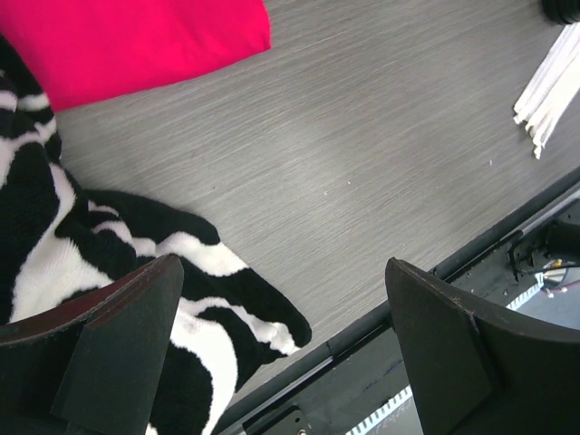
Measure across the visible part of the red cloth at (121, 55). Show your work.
Real size ≈ 18.7 cm
Opposite edges: (21, 55), (252, 55)
Apparent size = 252 - 21 = 231 px
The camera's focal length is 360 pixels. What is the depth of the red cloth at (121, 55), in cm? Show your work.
Depth = focal length * real size / apparent size = 360 * 18.7 / 231 = 29.1 cm
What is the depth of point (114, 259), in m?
0.23
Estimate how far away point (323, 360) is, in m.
0.47
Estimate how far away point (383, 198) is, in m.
0.45
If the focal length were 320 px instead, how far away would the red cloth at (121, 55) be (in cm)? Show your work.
Depth = focal length * real size / apparent size = 320 * 18.7 / 231 = 25.9 cm
